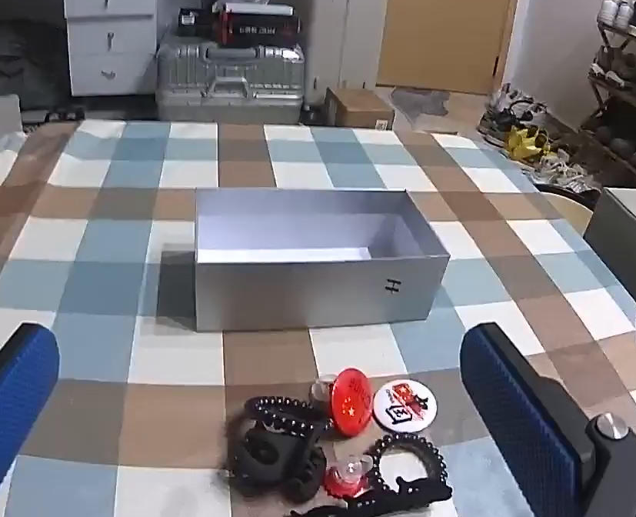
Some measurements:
Let me know whether pixel (199, 331) is farther from the camera than 100 mm.
Yes

Of the two, pixel (521, 300) and pixel (254, 413), which one is farther back?
pixel (521, 300)

What distance is there between pixel (71, 317) and pixel (521, 300) in mm? Number only.
378

With pixel (354, 311) as zero, what's the depth of pixel (52, 57) in mm? Number only.
1176

Compute the depth of pixel (71, 317) in camera coordinates. Use mm. Number only.
317

What is the distance between the camera and pixel (314, 229) in mm? Number only.
410

